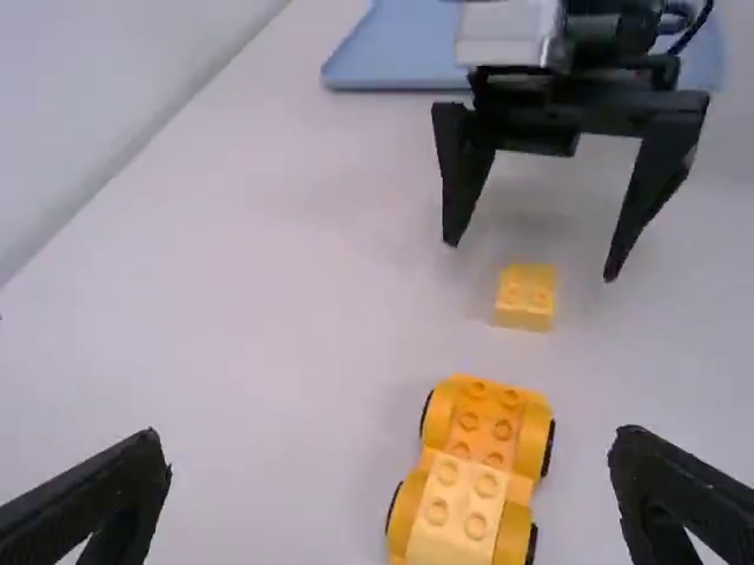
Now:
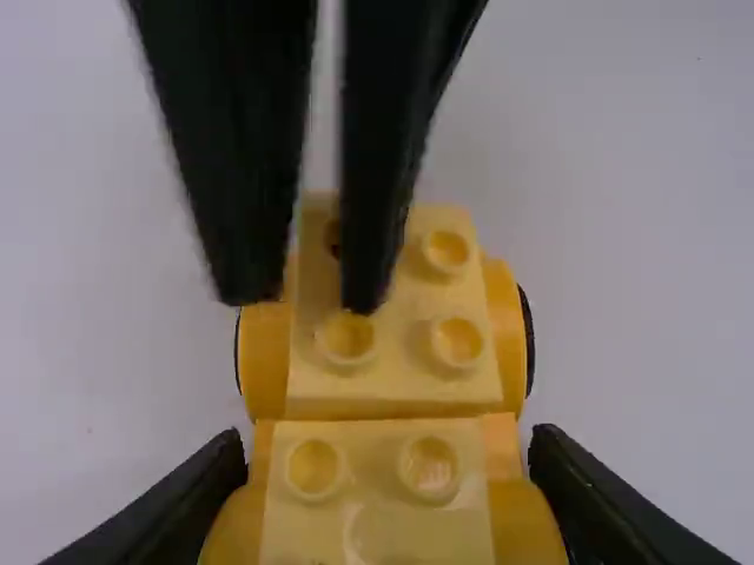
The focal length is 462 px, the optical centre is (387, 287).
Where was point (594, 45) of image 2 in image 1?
[686, 255]
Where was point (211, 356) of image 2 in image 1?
[411, 409]
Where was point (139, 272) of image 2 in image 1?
[382, 356]
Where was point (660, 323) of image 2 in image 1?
hidden
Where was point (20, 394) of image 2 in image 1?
[326, 405]
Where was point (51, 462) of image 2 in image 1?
[338, 439]
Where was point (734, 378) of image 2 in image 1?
hidden
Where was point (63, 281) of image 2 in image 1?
[346, 353]
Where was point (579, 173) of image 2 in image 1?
[640, 351]
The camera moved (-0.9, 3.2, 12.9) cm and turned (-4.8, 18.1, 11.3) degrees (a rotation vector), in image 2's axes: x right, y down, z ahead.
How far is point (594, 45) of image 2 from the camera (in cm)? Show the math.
Same point in image 1: (686, 255)
Lens distortion: small
Without the rotation = (686, 255) rotated by (4.8, -18.1, -11.3) degrees = (499, 184)
Parallax in y = 184 - 45 = 139 px
Pixels from centre = 184 - 287 = -103 px
Depth = (focal length × move down - pixels from centre × move ahead) / parallax = (462 × 3.2 - (-103) × 12.9) / 139 = (1478.4 - (-1328.7)) / 139 = 2807.1 / 139 = 20.2 cm
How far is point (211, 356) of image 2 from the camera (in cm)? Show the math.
Same point in image 1: (411, 409)
Lens distortion: small
Without the rotation = (411, 409) rotated by (4.8, -18.1, -11.3) degrees = (284, 378)
Parallax in x = 284 - 211 = 73 px
Pixels from centre = 284 - 387 = -103 px
Depth = (focal length × move right - pixels from centre × move ahead) / parallax = (462 × (-0.9) - (-103) × 12.9) / 73 = (-415.8 - (-1328.7)) / 73 = 912.9 / 73 = 12.5 cm
